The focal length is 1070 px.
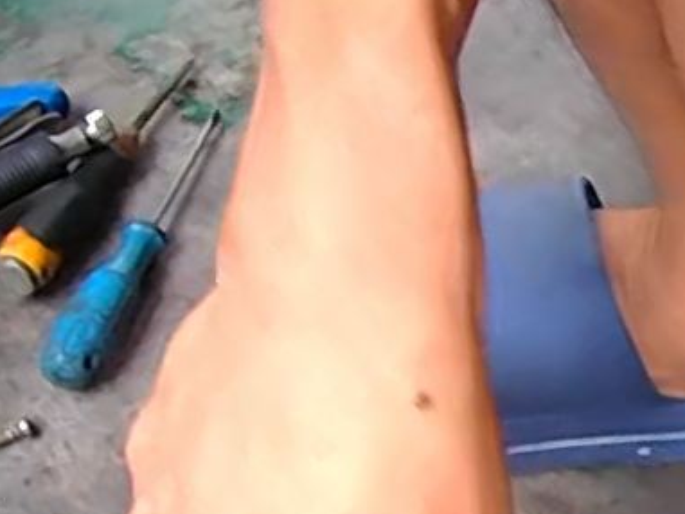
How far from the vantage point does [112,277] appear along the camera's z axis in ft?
1.577

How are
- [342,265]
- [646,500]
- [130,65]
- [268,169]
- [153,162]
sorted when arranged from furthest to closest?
[130,65]
[153,162]
[646,500]
[268,169]
[342,265]

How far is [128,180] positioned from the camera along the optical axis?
21.69 inches

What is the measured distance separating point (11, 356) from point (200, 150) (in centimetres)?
16.0

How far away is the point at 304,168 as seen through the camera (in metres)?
0.227

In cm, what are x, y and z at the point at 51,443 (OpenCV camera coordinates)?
(-12.3, 7.9, 44.6)

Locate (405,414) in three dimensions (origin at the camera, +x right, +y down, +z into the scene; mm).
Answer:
(12, 31, 213)

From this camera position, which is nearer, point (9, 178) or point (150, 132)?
point (9, 178)

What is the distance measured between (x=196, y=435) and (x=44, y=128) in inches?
13.65

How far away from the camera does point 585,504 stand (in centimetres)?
44.1

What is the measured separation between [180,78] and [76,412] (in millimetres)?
239

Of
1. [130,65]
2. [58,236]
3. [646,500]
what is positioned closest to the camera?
[646,500]

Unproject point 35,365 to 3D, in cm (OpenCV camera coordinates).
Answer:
(-13.7, 4.9, 46.9)

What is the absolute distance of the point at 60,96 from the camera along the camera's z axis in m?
0.575

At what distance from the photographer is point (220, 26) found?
66.7cm

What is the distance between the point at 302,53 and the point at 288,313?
2.41 inches

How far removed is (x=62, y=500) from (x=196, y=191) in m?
0.191

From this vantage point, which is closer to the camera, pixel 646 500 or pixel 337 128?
pixel 337 128

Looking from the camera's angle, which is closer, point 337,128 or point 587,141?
point 337,128

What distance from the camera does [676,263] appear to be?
15.40 inches

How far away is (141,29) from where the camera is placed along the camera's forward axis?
0.666 meters

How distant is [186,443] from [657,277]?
0.222 meters

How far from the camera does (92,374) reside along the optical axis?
1.502ft
